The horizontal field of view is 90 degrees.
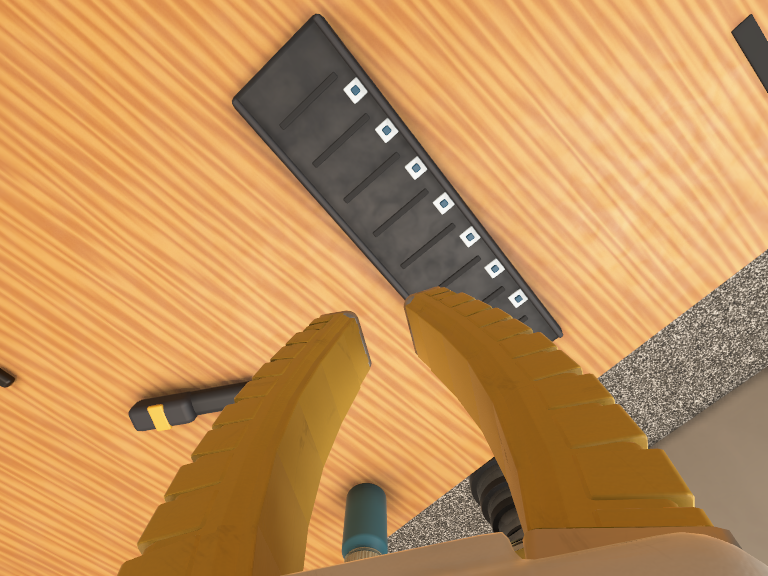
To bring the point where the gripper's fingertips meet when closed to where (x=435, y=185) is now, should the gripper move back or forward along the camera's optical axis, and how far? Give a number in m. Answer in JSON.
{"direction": "forward", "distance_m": 0.298}

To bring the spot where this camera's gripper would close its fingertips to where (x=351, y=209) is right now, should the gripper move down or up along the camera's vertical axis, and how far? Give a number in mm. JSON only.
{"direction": "up", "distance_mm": 116}

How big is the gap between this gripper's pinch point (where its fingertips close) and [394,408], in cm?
44.8

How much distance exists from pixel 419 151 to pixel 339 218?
0.122m

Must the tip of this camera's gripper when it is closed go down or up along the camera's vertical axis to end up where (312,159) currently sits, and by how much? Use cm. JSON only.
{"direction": "up", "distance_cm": 17.1}

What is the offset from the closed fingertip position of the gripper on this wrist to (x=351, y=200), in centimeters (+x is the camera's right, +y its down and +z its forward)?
(-4.1, -12.6, 30.2)

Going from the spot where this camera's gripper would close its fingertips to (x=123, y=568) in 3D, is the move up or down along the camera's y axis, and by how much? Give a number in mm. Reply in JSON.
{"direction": "down", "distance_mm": 29}

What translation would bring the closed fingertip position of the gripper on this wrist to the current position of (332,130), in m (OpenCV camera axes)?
(-0.061, -0.201, 0.277)

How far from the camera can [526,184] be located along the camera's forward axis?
484mm

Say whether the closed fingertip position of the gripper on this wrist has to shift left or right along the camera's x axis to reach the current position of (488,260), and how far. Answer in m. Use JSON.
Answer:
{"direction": "right", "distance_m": 0.133}

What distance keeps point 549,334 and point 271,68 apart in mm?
477

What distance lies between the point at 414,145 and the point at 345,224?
122mm

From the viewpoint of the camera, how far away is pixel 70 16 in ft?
1.379

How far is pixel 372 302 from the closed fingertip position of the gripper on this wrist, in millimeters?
363

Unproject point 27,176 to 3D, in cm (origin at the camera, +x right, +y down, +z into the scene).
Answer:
(-43.6, -13.6, 47.1)

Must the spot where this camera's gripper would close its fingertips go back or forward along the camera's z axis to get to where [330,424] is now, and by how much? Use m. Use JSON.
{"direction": "back", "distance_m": 0.040}

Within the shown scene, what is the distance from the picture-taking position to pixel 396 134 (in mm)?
446

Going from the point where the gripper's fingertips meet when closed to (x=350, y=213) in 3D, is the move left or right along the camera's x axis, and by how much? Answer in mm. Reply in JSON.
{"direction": "left", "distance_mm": 43}

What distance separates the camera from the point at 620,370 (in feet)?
4.577

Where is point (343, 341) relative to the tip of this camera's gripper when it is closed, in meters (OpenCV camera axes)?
(-0.017, 0.001, -0.021)
